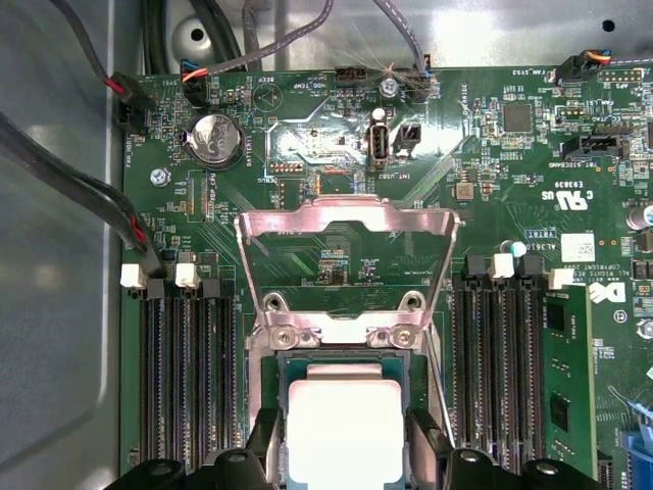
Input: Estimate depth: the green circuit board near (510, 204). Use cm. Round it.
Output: 16 centimeters or so.
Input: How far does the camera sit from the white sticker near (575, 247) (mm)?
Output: The white sticker near (575, 247) sits about 160 millimeters away.
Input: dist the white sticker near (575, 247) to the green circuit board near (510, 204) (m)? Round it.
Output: They're about 0.03 meters apart.
